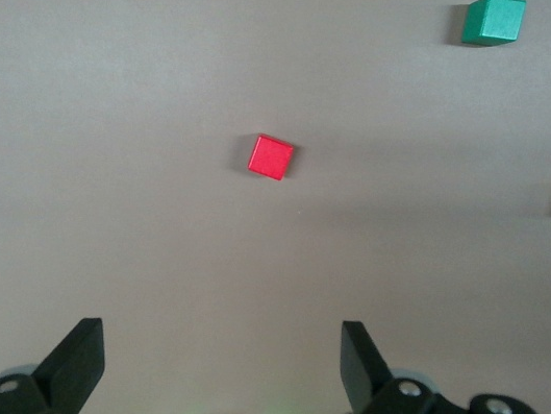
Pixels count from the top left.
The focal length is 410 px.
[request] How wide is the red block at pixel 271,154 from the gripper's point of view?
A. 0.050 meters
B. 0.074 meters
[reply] A
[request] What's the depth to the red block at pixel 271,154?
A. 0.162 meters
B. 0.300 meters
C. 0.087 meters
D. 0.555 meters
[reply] D
